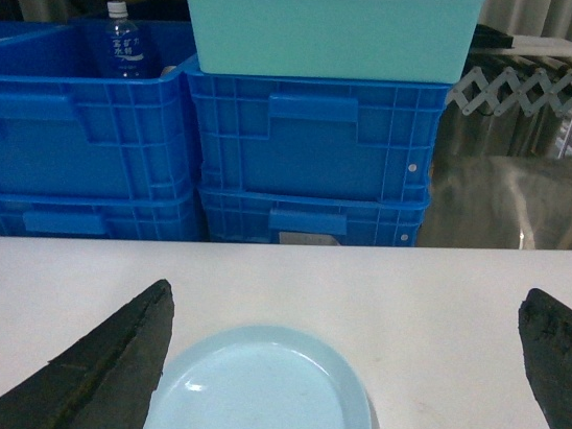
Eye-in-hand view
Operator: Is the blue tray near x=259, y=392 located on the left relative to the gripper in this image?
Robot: Yes.
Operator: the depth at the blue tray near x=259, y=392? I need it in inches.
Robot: 14.0 inches.
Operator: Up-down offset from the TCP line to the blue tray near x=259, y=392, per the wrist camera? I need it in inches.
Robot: 9.7 inches down.
